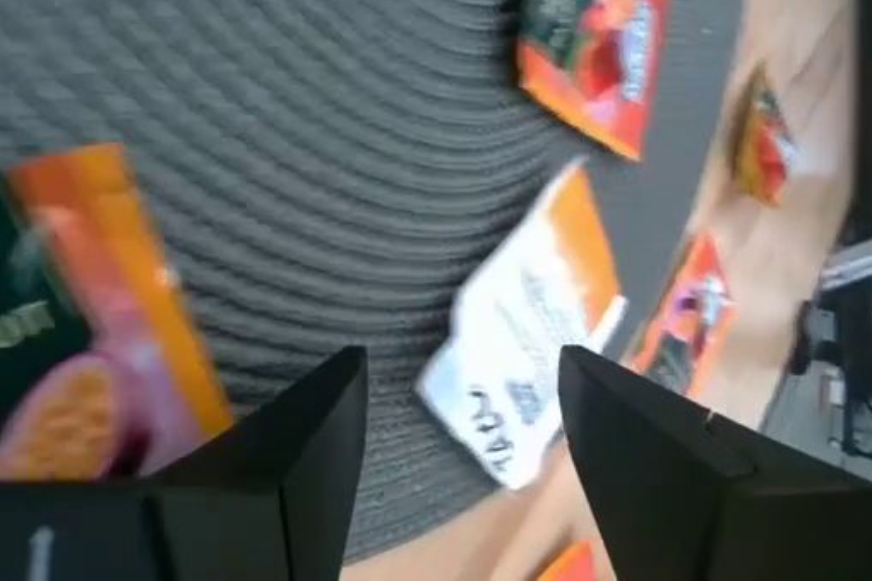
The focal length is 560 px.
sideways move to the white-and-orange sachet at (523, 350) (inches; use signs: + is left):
-0.7
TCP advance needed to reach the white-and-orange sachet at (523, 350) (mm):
37
